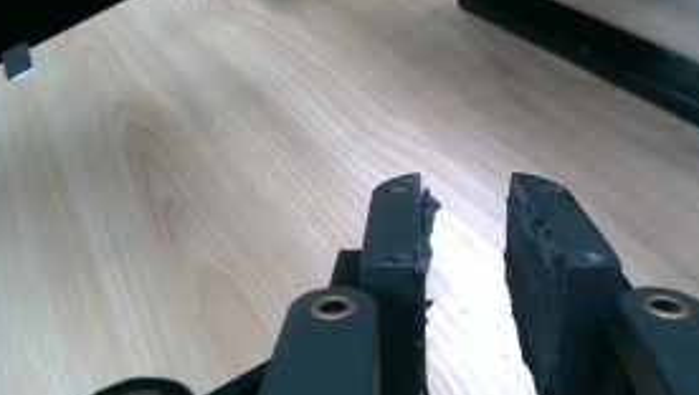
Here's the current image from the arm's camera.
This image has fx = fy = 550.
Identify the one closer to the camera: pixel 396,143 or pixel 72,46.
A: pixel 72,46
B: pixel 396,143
B: pixel 396,143
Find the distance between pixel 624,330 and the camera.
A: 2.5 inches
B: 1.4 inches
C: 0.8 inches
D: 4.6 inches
A: 2.5 inches
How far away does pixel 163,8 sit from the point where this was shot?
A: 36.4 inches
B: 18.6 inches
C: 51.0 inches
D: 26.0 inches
B: 18.6 inches
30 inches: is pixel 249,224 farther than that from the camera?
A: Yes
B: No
B: No
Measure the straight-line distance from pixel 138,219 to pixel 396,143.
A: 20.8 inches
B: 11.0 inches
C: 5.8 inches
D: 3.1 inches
C: 5.8 inches
